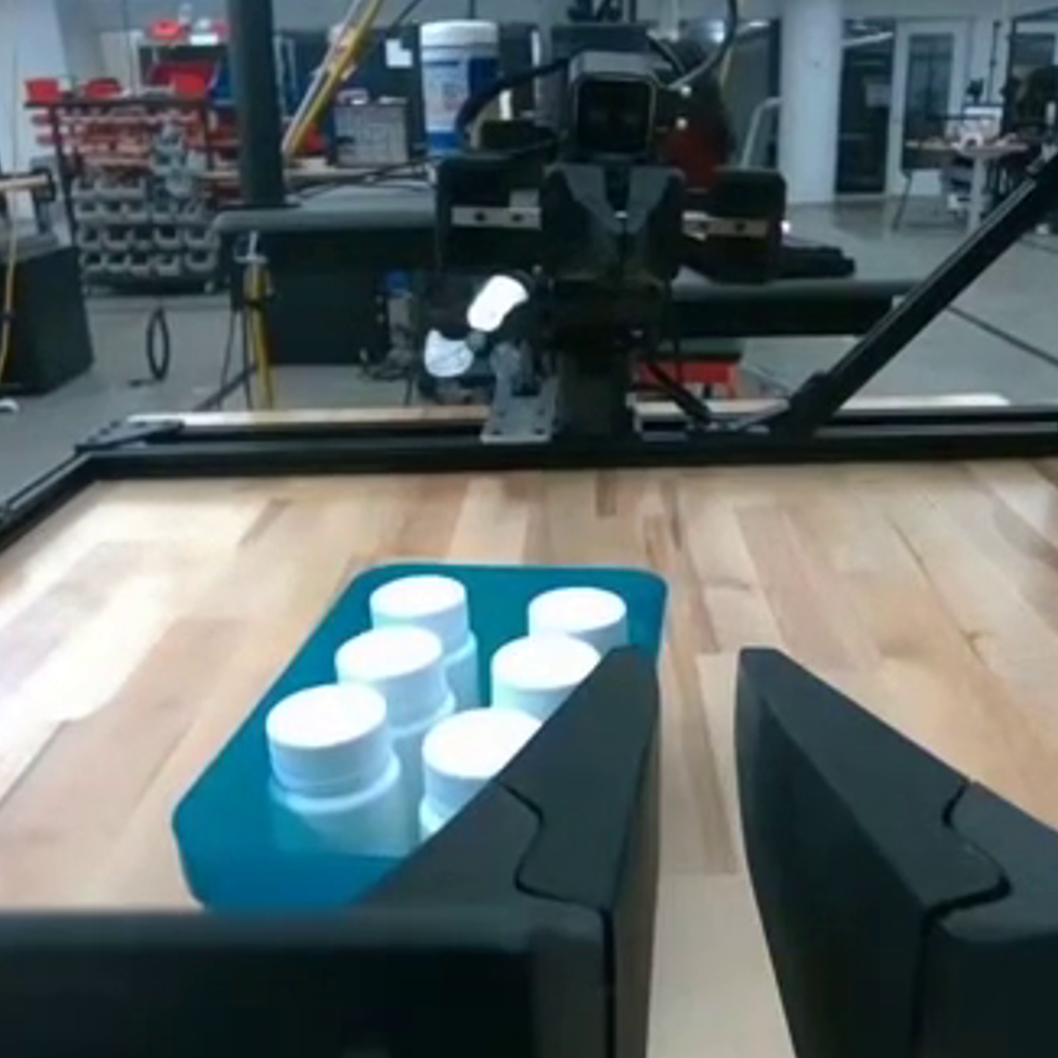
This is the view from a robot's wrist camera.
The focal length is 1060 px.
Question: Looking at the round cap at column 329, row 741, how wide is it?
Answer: Close to 34 millimetres.

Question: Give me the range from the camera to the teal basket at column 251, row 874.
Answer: Roughly 303 millimetres.

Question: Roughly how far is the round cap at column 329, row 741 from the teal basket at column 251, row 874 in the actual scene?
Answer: Around 43 millimetres.

